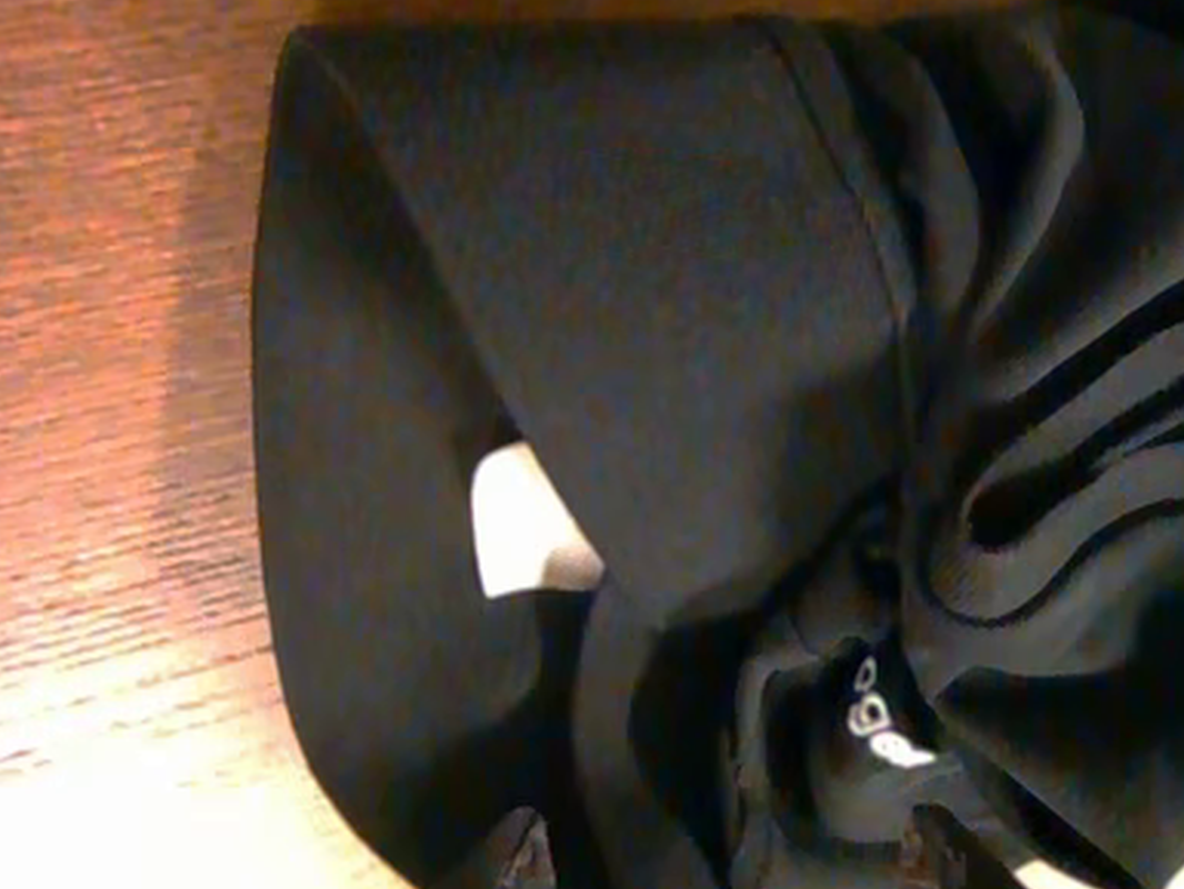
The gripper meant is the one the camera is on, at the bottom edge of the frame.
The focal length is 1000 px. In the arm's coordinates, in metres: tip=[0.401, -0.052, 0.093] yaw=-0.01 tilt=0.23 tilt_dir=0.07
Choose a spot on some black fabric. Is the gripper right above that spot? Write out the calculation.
Black fabric: pixel (1090, 352)
Going straight down, the gripper lands at: (632, 545)
Error right in the picture ~ 0.074 m
Error up in the picture ~ 0.027 m
Picture right, in the arm's axes = (cos(yaw), sin(yaw)) = (cos(-0.01), sin(-0.01)) = (1.000, -0.010)
Picture up, in the arm's axes = (-sin(yaw), cos(yaw)) = (0.010, 1.000)
Move = error right * picture right + error up * picture up = 0.074 * (1.000, -0.010) + 0.027 * (0.010, 1.000) = (0.074, 0.026) m
Goal = tip + move = (0.401, -0.052) + (0.074, 0.026) = (0.475, -0.026) m
Length of the move = sqrt(0.074**2 + 0.026**2) = 0.078 m
Lined up (within 0.02 m)? 0.078 >= 0.02, so no
